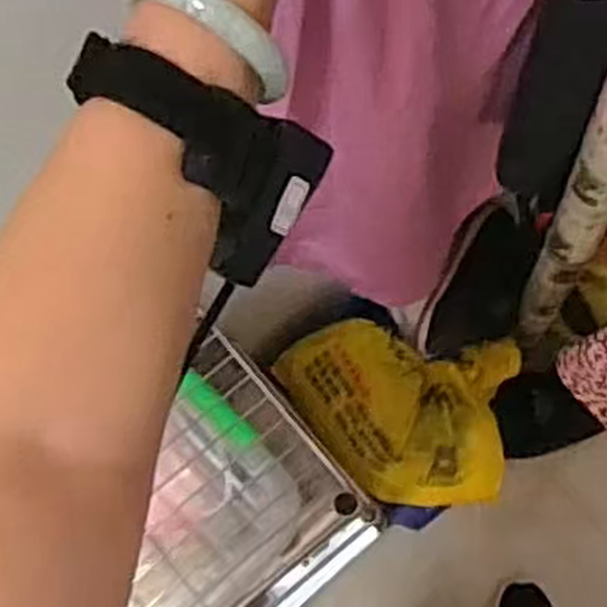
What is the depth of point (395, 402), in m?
1.107
